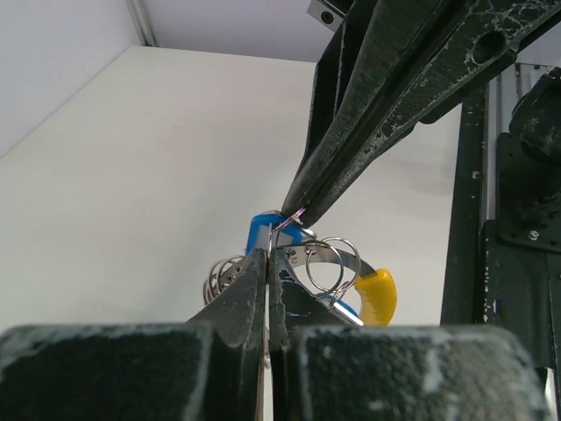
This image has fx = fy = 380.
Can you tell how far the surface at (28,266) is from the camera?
18.6 inches
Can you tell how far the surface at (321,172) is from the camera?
5.1 inches
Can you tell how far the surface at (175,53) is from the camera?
31.7 inches
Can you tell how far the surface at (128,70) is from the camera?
30.6 inches
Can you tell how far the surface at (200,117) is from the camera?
25.6 inches
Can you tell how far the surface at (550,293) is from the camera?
15.4 inches
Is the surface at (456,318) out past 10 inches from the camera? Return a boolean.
true
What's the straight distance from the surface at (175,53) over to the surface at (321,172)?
31.0 inches
